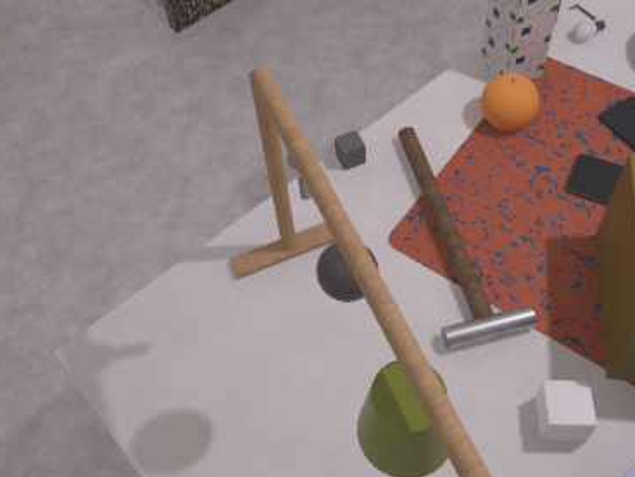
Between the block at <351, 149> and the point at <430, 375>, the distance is 54.9 centimetres.
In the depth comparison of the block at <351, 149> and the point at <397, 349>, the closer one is the point at <397, 349>.
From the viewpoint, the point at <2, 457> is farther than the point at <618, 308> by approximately 86.7 centimetres.
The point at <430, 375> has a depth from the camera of 55.6 centimetres.
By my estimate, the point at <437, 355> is 92.5 centimetres from the camera.
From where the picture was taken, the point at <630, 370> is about 86.7 centimetres away.
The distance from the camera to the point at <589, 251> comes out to 98.7 centimetres.
